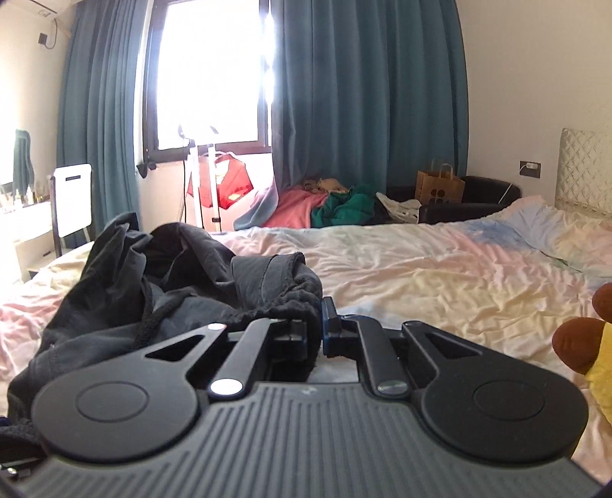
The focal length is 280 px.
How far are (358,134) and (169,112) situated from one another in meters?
1.370

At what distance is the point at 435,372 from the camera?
0.199 feet

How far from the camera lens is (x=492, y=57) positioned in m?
1.310

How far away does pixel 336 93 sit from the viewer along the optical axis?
5.400ft

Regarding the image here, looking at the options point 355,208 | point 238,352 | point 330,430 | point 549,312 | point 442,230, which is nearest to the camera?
point 330,430

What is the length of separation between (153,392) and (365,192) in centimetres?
150.2

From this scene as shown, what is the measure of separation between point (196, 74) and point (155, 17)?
2.373ft

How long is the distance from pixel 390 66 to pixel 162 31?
5.735 feet

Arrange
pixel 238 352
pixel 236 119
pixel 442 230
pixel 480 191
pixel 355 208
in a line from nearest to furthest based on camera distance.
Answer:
pixel 238 352
pixel 442 230
pixel 355 208
pixel 480 191
pixel 236 119

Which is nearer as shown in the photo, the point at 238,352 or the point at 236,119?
the point at 238,352

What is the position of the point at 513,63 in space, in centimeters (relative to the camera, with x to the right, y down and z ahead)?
(120.8, -105.6, 114.8)

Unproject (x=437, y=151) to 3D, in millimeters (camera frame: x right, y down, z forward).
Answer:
(896, -627, 1841)

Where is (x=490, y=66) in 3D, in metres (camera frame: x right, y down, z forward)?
(1.179, -1.142, 1.353)

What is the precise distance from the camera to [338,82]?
5.364 ft

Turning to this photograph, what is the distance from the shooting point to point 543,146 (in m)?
1.107

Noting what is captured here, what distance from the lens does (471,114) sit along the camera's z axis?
1.704m

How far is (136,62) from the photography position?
146.4 cm

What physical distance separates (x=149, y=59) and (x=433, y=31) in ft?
6.940

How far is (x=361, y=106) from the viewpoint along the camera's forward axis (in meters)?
1.684

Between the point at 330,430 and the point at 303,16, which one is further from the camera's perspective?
the point at 303,16

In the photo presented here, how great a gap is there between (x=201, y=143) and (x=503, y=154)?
69.52 inches

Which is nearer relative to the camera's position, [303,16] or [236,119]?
[303,16]

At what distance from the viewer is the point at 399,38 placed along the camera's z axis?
154.3cm
